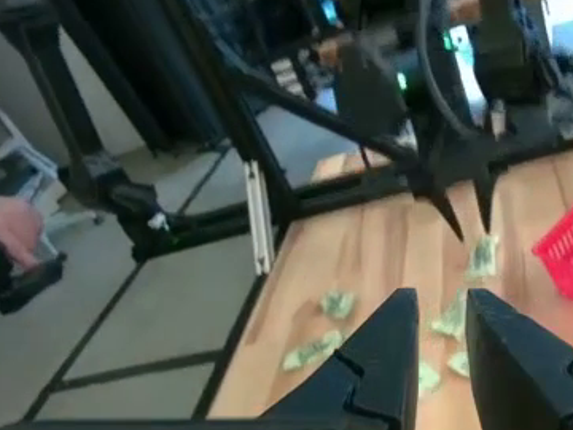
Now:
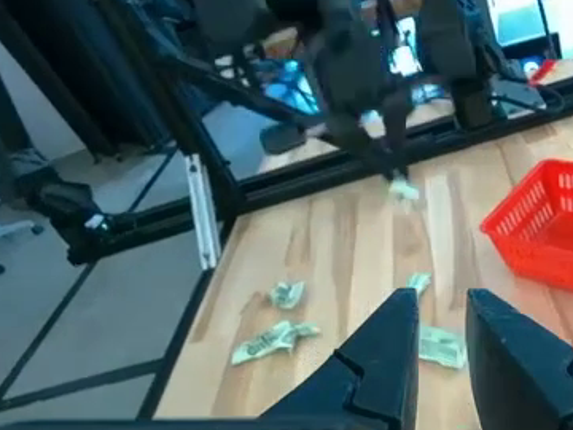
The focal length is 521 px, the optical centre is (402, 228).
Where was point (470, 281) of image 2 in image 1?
[519, 301]
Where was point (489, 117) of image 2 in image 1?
[544, 134]
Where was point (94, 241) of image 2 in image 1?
[157, 240]
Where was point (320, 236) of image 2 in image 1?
[371, 248]
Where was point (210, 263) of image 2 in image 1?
[264, 268]
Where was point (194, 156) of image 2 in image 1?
[253, 163]
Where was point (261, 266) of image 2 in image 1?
[313, 274]
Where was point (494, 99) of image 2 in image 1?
[549, 117]
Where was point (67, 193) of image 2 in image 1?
[135, 194]
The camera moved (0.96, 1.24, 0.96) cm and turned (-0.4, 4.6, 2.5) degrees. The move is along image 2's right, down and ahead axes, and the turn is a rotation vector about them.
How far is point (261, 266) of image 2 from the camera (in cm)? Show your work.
In image 1: (313, 274)
Lens distortion: small
With the camera's turn undone = (313, 274) rotated by (0.4, -4.6, -2.5) degrees = (271, 276)
Parallax in x = 271 − 261 = 10 px
Pixels from centre = 271 − 402 = -131 px
Depth = (focal length × move right − pixels from centre × move ahead) / parallax = (521 × 0.96 − (-131) × 0.96) / 10 = (500.16 − (-125.76)) / 10 = 625.92 / 10 = 62.6 cm
